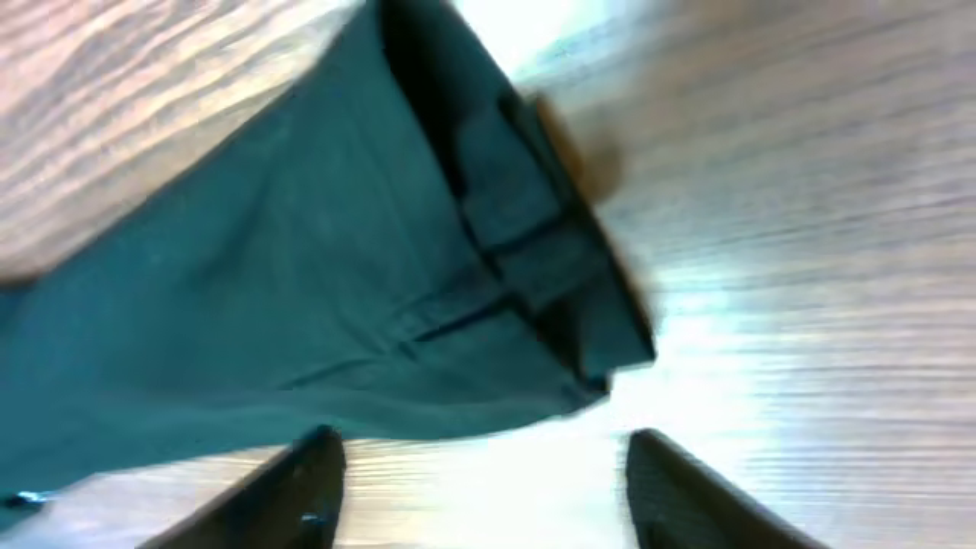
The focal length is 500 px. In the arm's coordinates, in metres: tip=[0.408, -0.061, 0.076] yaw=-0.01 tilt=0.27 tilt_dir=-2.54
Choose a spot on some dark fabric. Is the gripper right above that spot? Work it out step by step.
Dark fabric: at (360, 282)
Where the gripper would land: (539, 247)
Error right in the image ≈ -0.066 m
Error up in the image ≈ -0.024 m
Image right, in the arm's axes = (cos(yaw), sin(yaw)) = (cos(-0.01), sin(-0.01)) = (1.000, -0.010)
Image up, in the arm's axes = (-sin(yaw), cos(yaw)) = (0.010, 1.000)
Move = error right × image right + error up × image up = -0.066 × (1.000, -0.010) + (-0.024) × (0.010, 1.000) = (-0.066, -0.023) m
Target = tip + move = (0.408, -0.061) + (-0.066, -0.023) = (0.342, -0.084) m
Distance to move = √((-0.066)² + (-0.023)²) = 0.070 m
Lined up (within 0.02 m)? 0.070 ≥ 0.02, so no
